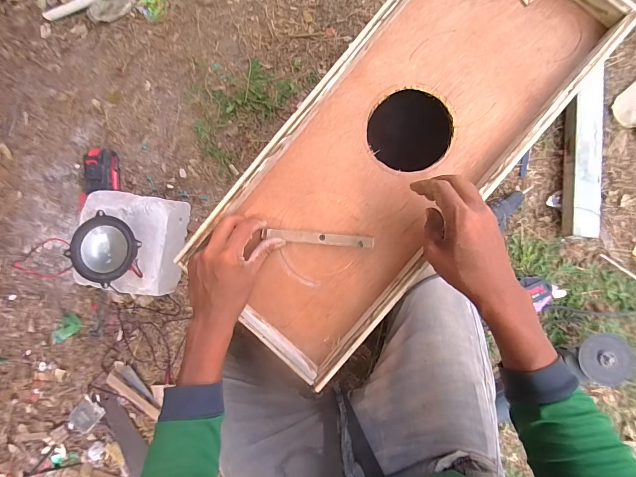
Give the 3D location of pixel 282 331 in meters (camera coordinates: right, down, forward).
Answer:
(-0.051, 0.135, 0.477)

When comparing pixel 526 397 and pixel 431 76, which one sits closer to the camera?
pixel 526 397

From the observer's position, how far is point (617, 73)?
2.297ft

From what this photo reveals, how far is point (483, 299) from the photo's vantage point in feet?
1.102

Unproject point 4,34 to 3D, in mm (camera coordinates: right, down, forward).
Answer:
(-820, -533, 857)

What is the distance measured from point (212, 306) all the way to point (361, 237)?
214 mm

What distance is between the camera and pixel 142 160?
0.795 meters

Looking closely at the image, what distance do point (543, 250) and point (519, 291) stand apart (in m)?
0.455

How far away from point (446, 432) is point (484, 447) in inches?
2.05

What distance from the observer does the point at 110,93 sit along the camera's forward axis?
81.0cm

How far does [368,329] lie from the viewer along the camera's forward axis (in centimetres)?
43.7

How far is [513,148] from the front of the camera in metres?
0.425

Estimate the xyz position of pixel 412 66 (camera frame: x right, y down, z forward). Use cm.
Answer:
(13.3, -24.1, 45.9)

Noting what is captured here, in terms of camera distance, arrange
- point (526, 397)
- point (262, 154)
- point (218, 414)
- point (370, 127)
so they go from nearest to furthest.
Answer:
point (526, 397) < point (218, 414) < point (262, 154) < point (370, 127)

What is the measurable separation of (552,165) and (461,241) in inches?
21.34

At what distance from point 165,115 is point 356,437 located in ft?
2.577

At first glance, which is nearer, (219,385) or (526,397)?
(526,397)

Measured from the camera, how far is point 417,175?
1.514 ft

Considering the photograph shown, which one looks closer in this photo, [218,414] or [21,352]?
[218,414]

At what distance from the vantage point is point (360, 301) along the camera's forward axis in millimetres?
469

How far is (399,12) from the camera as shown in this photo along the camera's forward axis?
452 mm

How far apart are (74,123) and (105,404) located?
703 mm

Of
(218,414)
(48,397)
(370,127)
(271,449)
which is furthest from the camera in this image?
(48,397)
